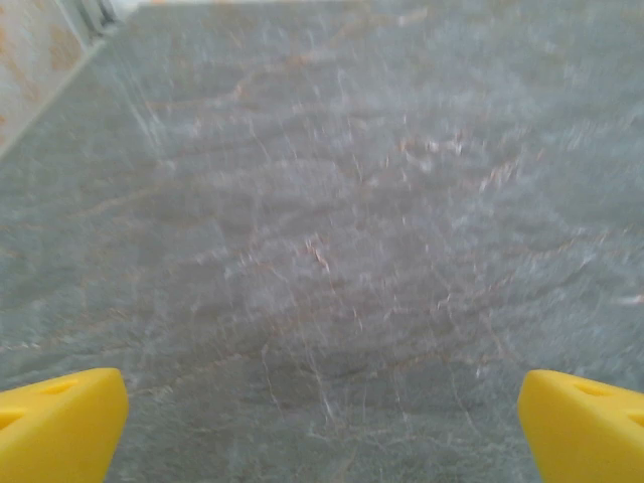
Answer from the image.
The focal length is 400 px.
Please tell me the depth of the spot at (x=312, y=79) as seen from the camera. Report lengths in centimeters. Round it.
29 centimeters
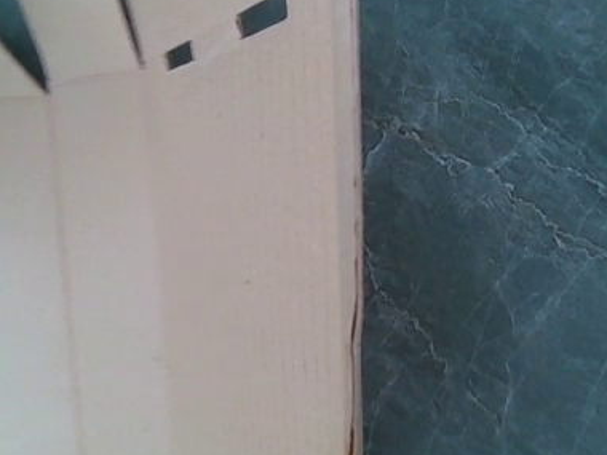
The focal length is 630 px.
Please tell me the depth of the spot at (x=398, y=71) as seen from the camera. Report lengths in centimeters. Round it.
19 centimeters
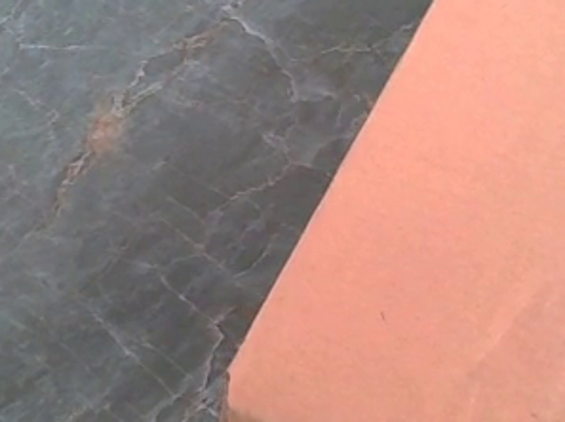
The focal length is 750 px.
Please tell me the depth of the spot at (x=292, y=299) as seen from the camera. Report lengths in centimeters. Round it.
9 centimeters
